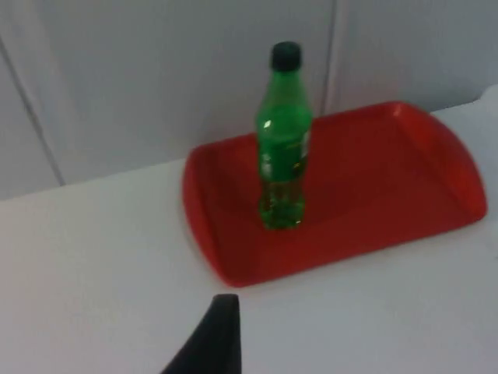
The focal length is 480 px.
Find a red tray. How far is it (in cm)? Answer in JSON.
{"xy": [391, 178], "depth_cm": 66.5}
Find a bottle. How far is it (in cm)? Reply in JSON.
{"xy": [284, 117], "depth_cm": 48.9}
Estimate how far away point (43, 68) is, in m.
0.552
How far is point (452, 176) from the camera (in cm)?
65.6
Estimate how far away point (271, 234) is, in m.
0.608
